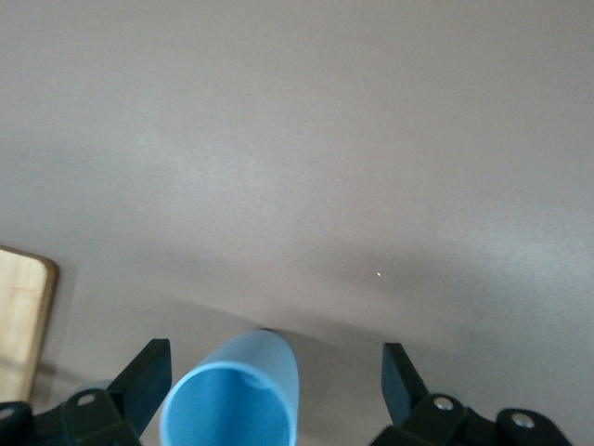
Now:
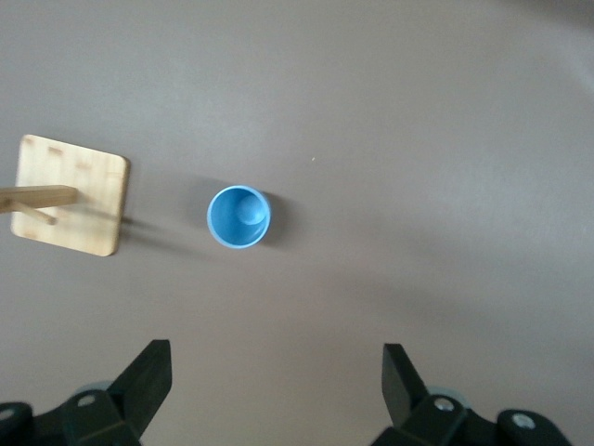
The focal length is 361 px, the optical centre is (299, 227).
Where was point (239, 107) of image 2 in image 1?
[248, 179]
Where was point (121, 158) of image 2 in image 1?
[40, 264]
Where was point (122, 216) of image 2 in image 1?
[40, 363]
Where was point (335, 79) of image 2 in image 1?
[419, 132]
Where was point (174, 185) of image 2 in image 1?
[131, 310]
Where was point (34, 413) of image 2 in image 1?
on the gripper
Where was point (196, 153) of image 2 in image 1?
[170, 257]
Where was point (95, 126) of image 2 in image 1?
[5, 208]
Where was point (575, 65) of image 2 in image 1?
out of view
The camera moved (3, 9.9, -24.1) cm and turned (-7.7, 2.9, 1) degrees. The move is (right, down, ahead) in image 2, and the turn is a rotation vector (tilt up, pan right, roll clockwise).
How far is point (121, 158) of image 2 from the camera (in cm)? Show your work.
Same point in image 1: (40, 264)
Lens distortion: small
Corrected for the turn = (40, 264) rotated by (7.7, -2.9, -1) degrees = (13, 221)
Shift in x = 13 - 121 = -108 px
Pixels from centre = 13 - 299 = -286 px
Depth = (focal length * move right - pixels from centre * move ahead) / shift = (361 * 3 - (-286) * (-24.1)) / (-108) = (1083 - 6892.6) / (-108) = -5809.6 / (-108) = 53.8 cm
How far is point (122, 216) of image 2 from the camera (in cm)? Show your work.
Same point in image 1: (40, 363)
Lens distortion: small
Corrected for the turn = (40, 363) rotated by (7.7, -2.9, -1) degrees = (25, 318)
Shift in y = 318 - 216 = 102 px
Pixels from centre = 318 - 227 = 91 px
Depth = (focal length * move down - pixels from centre * move ahead) / shift = (361 * 9.9 - 91 * (-24.1)) / 102 = (3573.9 - (-2193.1)) / 102 = 5767 / 102 = 56.5 cm
